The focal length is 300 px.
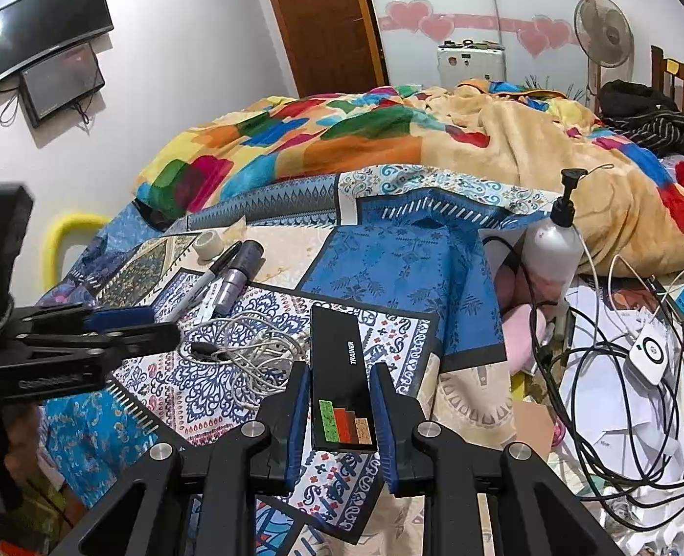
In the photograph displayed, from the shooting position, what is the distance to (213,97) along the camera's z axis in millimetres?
1624

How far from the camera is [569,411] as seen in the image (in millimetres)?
205

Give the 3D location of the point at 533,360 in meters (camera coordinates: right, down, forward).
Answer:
(0.203, 0.083, 0.263)

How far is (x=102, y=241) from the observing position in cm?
57.9

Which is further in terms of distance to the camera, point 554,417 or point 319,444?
point 554,417

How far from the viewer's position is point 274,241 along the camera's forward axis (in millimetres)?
354

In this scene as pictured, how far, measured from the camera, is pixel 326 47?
81.65 inches

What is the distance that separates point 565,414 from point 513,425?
73mm

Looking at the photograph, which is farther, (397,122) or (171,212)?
(171,212)

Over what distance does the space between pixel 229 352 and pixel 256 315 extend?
0.143 feet

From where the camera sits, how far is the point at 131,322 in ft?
0.600

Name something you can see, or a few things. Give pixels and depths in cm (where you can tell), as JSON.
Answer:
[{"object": "brown wooden door", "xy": [330, 28]}, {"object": "bed", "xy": [394, 258], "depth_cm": 29.1}, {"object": "standing fan", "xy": [602, 28]}, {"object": "walls", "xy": [188, 72], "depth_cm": 136.7}]

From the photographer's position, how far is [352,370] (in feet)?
0.391

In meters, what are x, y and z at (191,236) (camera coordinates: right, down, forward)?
(-0.236, -0.068, 0.430)

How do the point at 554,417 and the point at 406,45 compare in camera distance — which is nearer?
the point at 554,417

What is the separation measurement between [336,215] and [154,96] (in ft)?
5.149

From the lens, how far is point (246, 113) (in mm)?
871

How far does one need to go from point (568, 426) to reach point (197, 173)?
0.795 meters
